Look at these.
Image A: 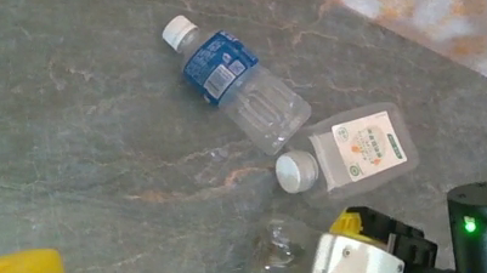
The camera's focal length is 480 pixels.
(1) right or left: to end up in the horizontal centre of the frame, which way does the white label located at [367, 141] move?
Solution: left
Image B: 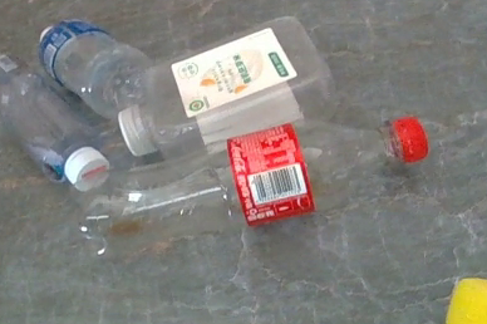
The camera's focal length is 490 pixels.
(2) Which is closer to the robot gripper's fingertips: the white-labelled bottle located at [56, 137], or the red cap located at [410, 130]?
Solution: the red cap
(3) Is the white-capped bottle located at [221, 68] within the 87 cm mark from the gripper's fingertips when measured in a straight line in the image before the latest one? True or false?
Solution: true
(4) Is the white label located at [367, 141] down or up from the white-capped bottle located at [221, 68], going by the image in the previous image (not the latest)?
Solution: down
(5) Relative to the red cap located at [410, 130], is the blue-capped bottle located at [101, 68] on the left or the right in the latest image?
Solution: left
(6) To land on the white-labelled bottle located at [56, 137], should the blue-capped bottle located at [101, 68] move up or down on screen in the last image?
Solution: down
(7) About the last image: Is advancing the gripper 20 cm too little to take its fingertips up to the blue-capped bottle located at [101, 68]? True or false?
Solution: true
